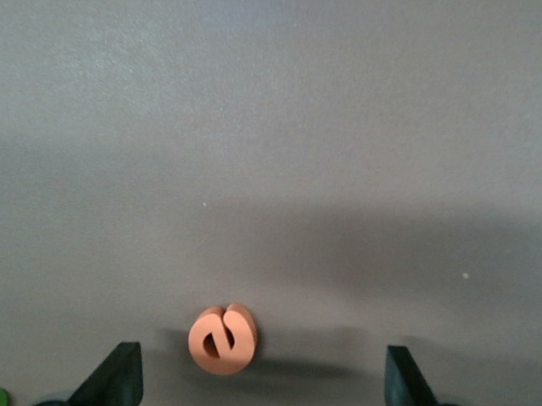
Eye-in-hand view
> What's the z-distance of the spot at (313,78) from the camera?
0.154 m
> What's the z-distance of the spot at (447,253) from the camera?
0.154 m
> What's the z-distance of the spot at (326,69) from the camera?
0.153 m
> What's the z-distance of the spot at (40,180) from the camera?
0.170 m
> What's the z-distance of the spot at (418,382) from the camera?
0.119 m
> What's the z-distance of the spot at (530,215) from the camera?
0.150 m
